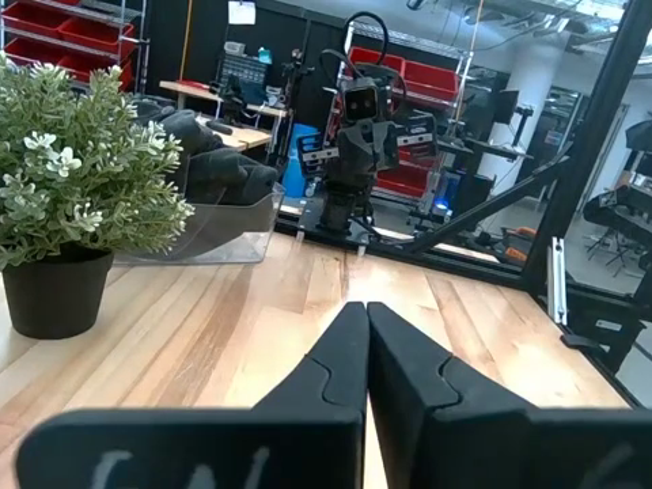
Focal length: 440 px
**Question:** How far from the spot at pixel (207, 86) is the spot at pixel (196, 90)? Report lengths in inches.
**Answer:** Roughly 9.3 in.

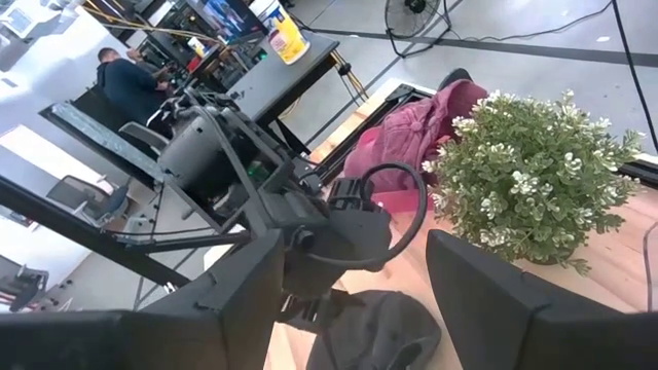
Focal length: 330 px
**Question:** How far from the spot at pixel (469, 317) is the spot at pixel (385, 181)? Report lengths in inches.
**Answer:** Roughly 19.5 in.

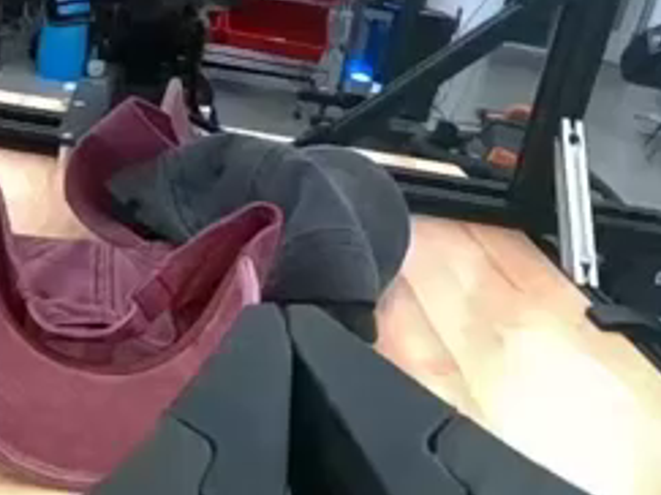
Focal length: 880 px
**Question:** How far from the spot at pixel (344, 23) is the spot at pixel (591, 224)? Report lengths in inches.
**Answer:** Roughly 165.5 in.

